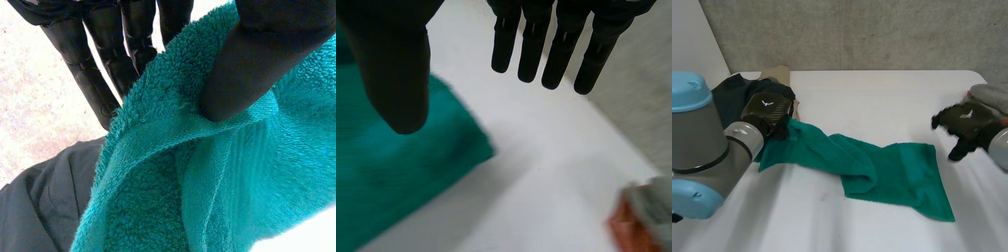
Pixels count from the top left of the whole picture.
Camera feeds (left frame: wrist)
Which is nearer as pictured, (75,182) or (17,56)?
(75,182)

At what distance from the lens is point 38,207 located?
0.249 meters

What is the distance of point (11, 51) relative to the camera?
529 millimetres

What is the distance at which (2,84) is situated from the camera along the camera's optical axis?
21.16 inches

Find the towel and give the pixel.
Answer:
[236,173]

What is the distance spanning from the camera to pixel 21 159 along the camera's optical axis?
596 millimetres

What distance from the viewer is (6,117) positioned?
0.557 metres

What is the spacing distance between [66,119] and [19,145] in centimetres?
14.6

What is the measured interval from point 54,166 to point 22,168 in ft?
1.342

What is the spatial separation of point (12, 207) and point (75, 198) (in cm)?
6.6

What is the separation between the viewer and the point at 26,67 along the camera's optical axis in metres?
0.550

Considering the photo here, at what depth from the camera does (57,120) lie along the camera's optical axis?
0.610 m

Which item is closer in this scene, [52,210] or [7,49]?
[52,210]

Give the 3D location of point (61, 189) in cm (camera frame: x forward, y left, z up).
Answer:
(26.4, 13.7, -8.0)

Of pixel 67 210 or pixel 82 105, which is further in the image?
pixel 82 105

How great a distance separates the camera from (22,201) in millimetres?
242

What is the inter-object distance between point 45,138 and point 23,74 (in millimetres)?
187

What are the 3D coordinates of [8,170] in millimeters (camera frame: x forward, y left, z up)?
(589, 461, -123)
